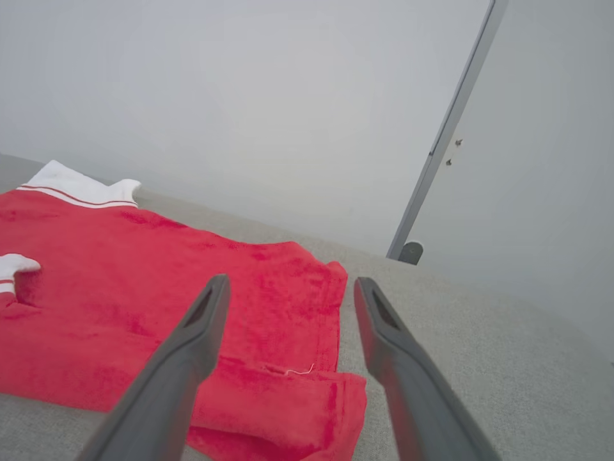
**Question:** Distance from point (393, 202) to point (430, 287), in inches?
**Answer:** approximately 10.1 inches

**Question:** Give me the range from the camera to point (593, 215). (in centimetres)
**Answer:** approximately 58.1 centimetres

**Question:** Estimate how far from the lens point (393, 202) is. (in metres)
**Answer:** approximately 0.607 metres

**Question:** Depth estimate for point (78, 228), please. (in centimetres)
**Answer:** approximately 33.4 centimetres

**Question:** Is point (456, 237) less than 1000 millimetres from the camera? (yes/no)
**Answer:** yes

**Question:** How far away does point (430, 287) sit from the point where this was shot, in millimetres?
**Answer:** approximately 381 millimetres

